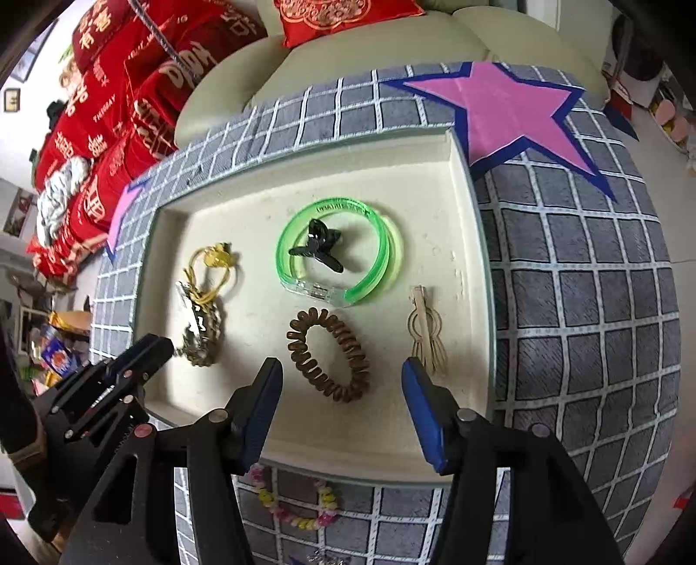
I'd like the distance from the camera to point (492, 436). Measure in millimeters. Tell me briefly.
In camera coordinates, point (492, 436) has a depth of 64 mm.
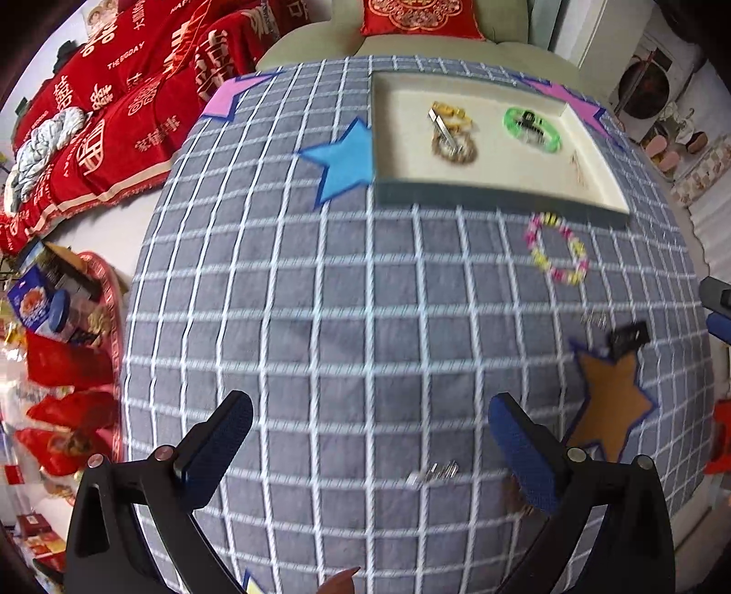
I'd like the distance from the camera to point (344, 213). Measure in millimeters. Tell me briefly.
In camera coordinates, point (344, 213) has a depth of 233 mm.
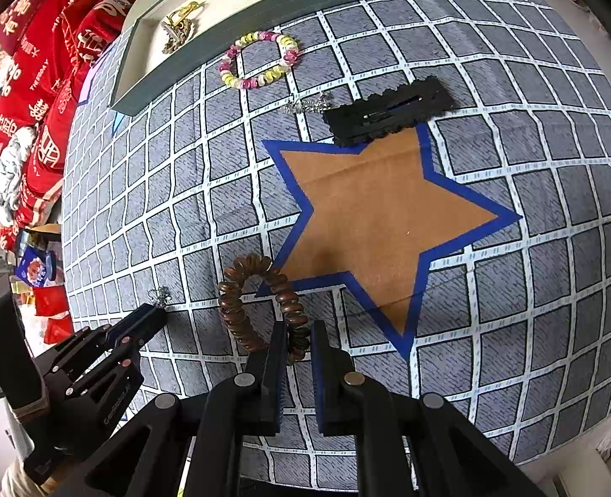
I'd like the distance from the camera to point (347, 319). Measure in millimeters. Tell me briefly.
In camera coordinates, point (347, 319) has a depth of 146 mm.
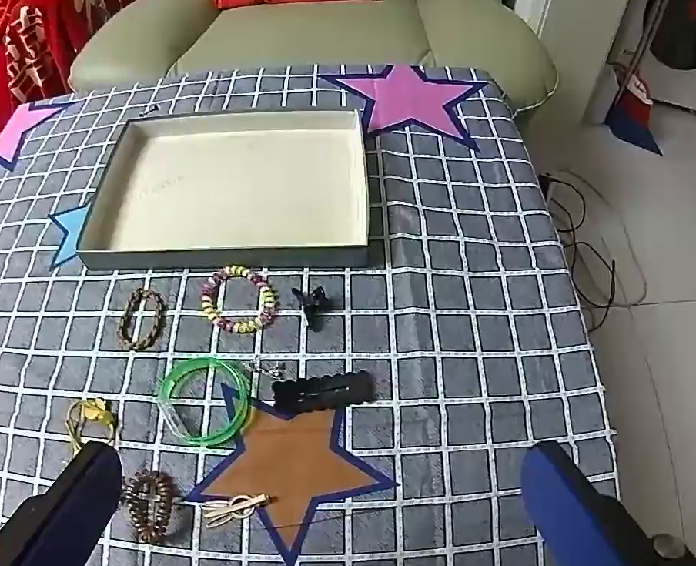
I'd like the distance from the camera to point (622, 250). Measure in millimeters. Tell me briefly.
In camera coordinates, point (622, 250) has a depth of 1208 mm.
